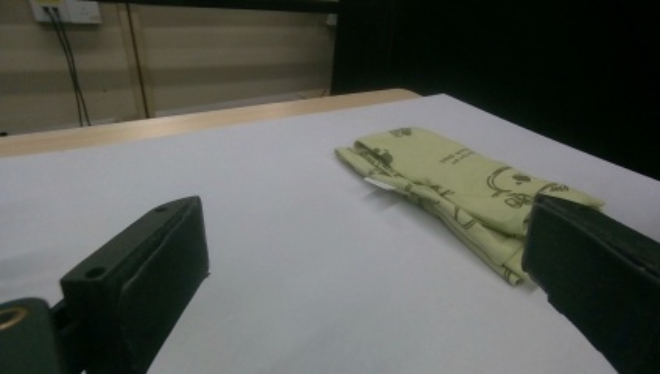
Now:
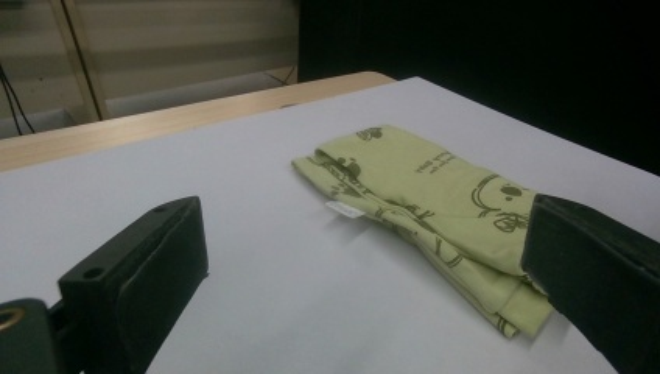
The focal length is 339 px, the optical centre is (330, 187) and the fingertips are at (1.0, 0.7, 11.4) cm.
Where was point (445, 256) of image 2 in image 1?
[462, 220]
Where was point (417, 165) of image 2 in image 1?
[441, 157]
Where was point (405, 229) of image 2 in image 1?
[429, 201]
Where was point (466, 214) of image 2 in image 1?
[481, 194]
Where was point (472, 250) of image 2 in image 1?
[485, 218]
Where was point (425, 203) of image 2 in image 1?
[447, 184]
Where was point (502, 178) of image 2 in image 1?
[513, 169]
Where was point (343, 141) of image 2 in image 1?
[378, 136]
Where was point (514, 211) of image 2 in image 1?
[522, 191]
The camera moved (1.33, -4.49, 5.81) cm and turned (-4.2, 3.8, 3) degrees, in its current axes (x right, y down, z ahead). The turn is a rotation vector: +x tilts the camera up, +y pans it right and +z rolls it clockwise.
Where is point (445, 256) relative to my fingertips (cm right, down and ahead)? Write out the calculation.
Same point in image 1: (462, 220)
Lens distortion: small
With the camera's turn undone = (462, 220) rotated by (4.2, -3.8, -3) degrees = (437, 188)
Parallax in y = 188 - 256 = -68 px
Pixels from centre = 188 - 187 = 1 px
Depth = (focal length * move down - pixels from centre * move ahead) / parallax = (339 * (-4.49) - 1 * 5.81) / (-68) = (-1522.11 - 5.81) / (-68) = -1527.92 / (-68) = 22.5 cm
Right of the camera = (x - centre x) * depth / focal length = (445 - 330) * 22.5 / 339 = 7.6 cm
Down from the camera = (y - centre y) * depth / focal length = (256 - 187) * 22.5 / 339 = 4.6 cm
From the fingertips = (right, down, depth) - fingertips = (7.6, 4.6, 22.5) - (1.0, 0.7, 11.4) = (6.6, 3.9, 11.1) cm
Would closing now pinch that exact spot? no
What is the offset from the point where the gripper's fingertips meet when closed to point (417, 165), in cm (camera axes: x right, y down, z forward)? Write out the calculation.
Same point in image 1: (441, 157)
Lens distortion: small
With the camera's turn undone = (441, 157) rotated by (4.2, -3.8, -3) degrees = (415, 127)
Parallax in y = 127 - 165 = -38 px
Pixels from centre = 127 - 187 = -60 px
Depth = (focal length * move down - pixels from centre * move ahead) / parallax = (339 * (-4.49) - (-60) * 5.81) / (-38) = (-1522.11 - (-348.6)) / (-38) = -1173.51 / (-38) = 30.9 cm
Right of the camera = (x - centre x) * depth / focal length = (417 - 330) * 30.9 / 339 = 7.9 cm
Down from the camera = (y - centre y) * depth / focal length = (165 - 187) * 30.9 / 339 = -2.0 cm
From the fingertips = (right, down, depth) - fingertips = (7.9, -2.0, 30.9) - (1.0, 0.7, 11.4) = (6.9, -2.7, 19.5) cm
Would closing now pinch that exact spot? no
